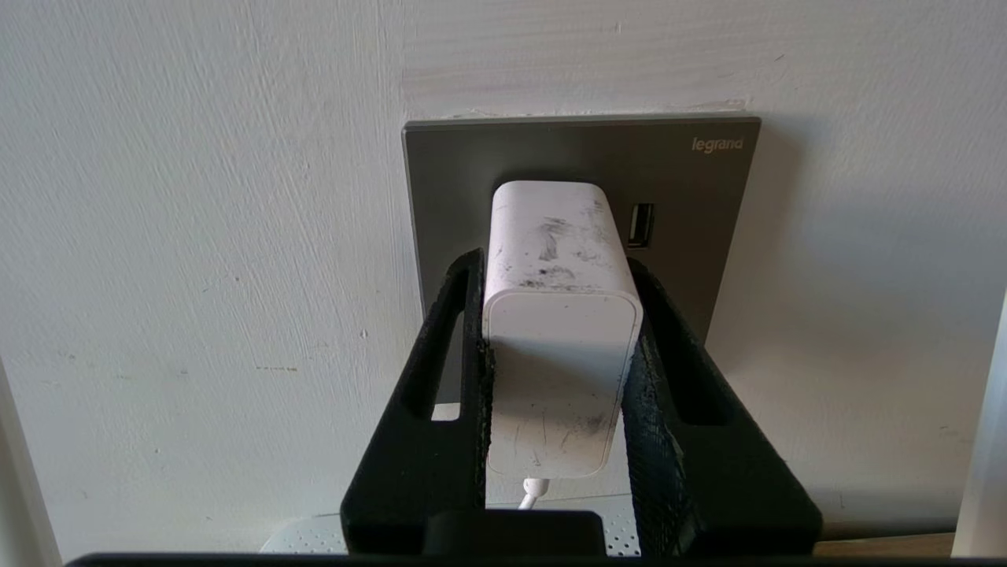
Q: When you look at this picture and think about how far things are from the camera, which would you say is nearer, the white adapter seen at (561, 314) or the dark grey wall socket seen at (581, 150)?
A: The nearer one is the white adapter.
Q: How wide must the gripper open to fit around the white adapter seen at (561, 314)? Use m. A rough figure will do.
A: That'd be about 0.03 m.
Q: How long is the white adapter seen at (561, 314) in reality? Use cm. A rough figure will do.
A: close to 7 cm
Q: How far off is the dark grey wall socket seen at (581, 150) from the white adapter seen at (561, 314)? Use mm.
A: approx 50 mm
